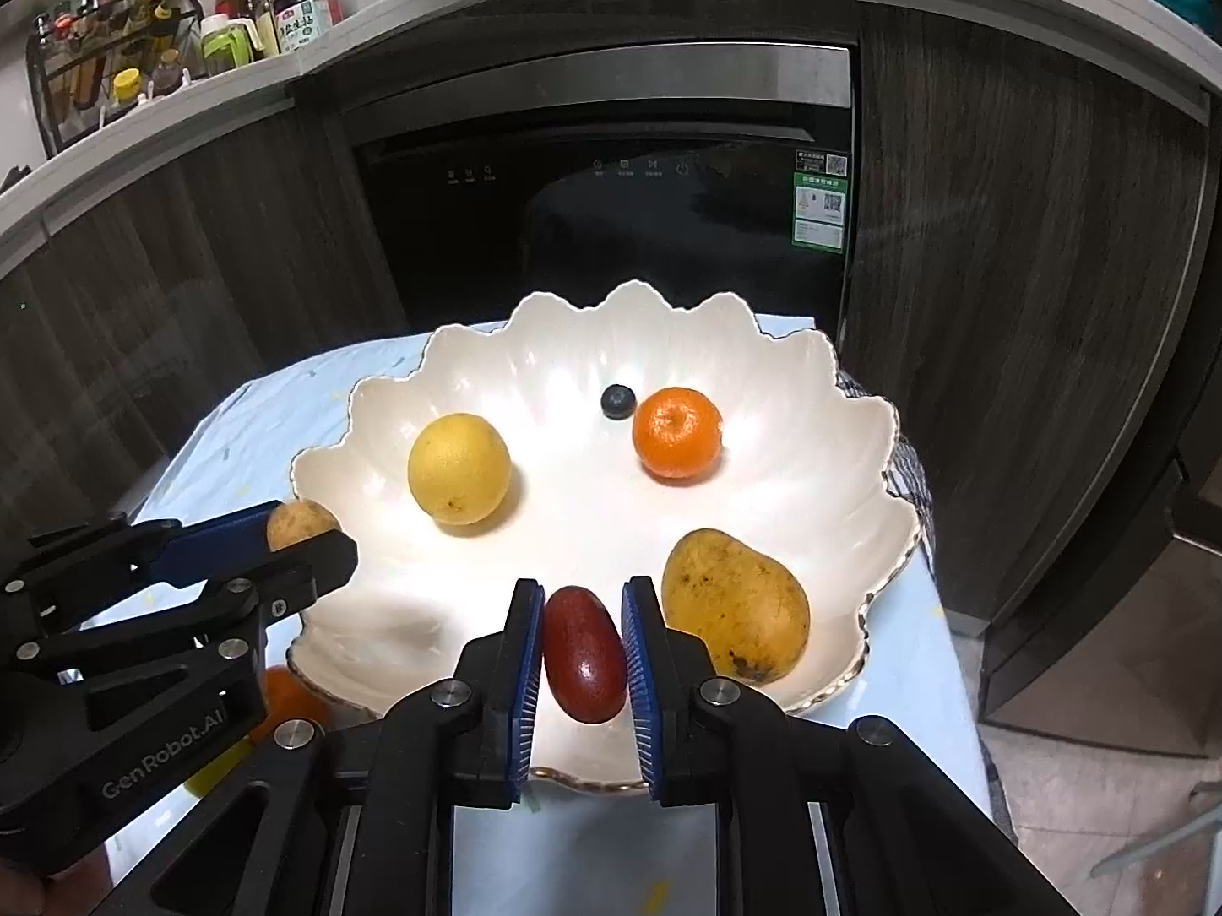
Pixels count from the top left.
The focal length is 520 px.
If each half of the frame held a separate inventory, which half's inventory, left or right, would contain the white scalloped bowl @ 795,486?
right
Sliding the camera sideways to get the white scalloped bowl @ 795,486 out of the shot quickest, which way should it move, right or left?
left
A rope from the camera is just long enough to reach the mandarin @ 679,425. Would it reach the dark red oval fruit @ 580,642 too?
yes
